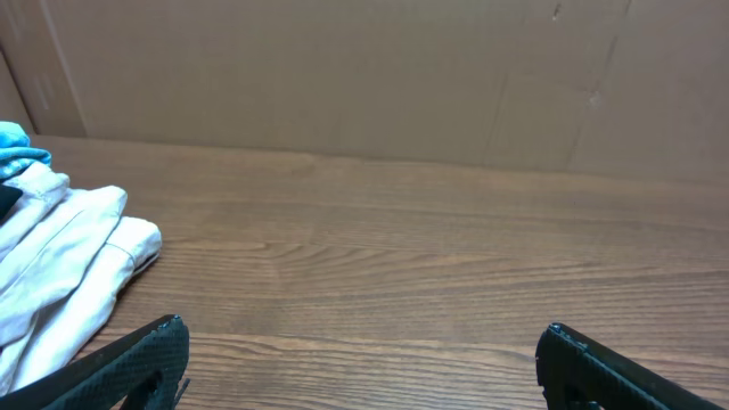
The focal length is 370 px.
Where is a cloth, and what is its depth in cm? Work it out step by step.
Pixel: (72, 319)
Edge pixels: (69, 296), (102, 324)
Size in the image = √((102 − 69)² + (324 − 296)²) = 43 px
Physical size ≈ 3.2 cm
Depth = focal length × physical size / size in the image = 370 × 3.2 / 43 = 27.5 cm
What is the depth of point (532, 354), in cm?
29.9
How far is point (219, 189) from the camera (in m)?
0.49
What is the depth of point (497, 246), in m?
0.43
